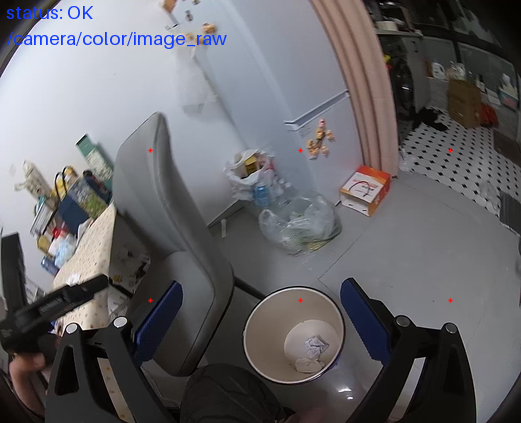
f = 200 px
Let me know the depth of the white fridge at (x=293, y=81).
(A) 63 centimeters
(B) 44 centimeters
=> A
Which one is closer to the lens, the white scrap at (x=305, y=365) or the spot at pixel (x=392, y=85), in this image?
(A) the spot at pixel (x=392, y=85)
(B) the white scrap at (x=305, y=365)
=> B
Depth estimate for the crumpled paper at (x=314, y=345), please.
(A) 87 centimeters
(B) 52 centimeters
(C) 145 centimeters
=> B
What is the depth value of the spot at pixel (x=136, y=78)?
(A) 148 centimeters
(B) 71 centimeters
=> B
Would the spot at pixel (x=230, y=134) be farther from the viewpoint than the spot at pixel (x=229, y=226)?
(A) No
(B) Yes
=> A
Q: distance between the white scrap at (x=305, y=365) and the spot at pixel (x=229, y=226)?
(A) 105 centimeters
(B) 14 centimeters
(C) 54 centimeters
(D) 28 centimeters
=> A
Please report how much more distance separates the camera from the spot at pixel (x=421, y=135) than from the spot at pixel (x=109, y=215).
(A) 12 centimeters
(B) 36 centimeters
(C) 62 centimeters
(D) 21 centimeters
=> C
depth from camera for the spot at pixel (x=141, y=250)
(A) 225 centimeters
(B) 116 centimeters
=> B
